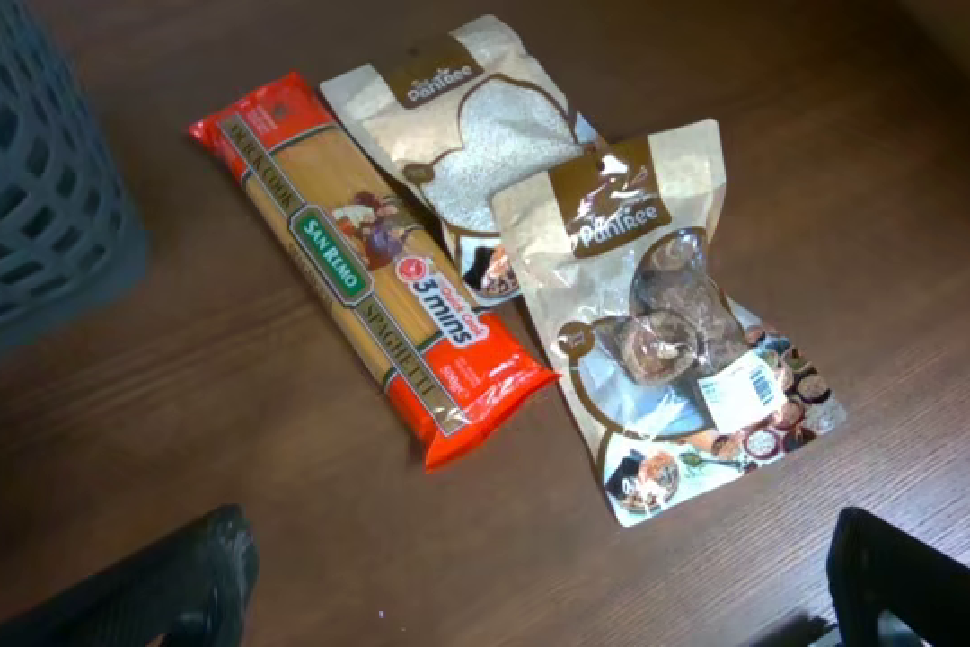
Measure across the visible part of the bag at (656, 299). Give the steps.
Actual size ~ 22.6 cm
Edges: (592, 154), (736, 479)
Apparent size = sqrt((736 - 592)**2 + (479 - 154)**2) = 355 px
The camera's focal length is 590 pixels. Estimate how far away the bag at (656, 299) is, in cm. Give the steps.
Depth = focal length * actual size / apparent size = 590 * 22.6 / 355 = 37.6 cm
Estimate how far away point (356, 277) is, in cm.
37.3
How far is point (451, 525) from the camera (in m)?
0.357
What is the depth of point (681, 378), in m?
0.372
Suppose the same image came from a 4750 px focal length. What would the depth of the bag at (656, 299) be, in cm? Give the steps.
Depth = focal length * actual size / apparent size = 4750 * 22.6 / 355 = 302.4 cm
